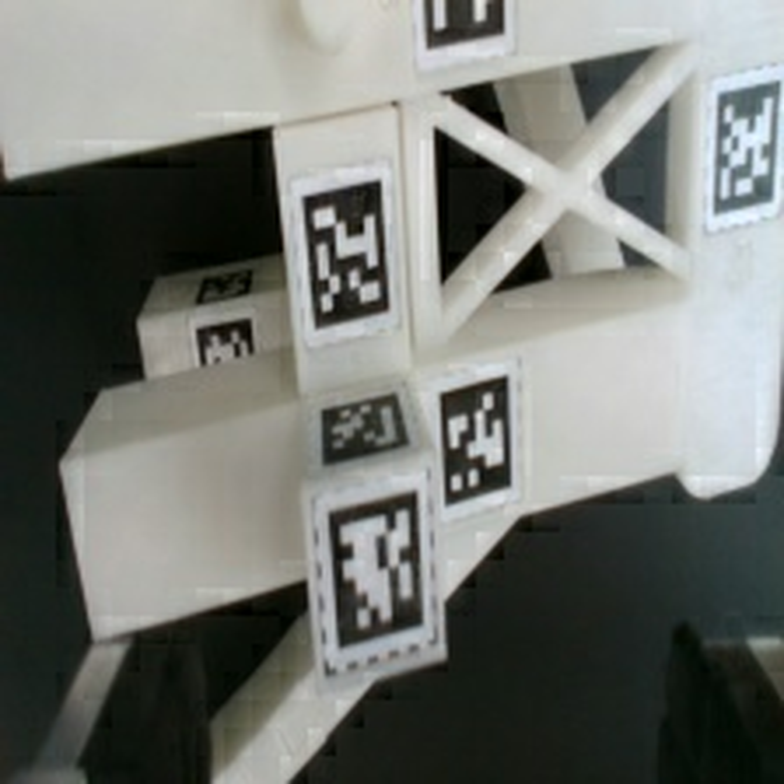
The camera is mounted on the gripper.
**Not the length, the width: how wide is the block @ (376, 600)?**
2.9 centimeters

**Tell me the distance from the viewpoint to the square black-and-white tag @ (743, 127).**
15.8 centimeters

